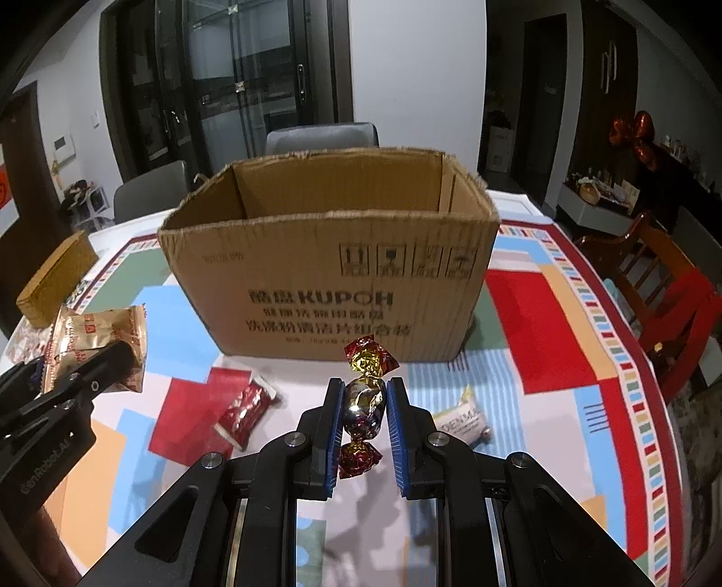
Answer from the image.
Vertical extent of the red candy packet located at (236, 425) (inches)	0.7
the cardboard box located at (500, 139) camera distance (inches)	100.0
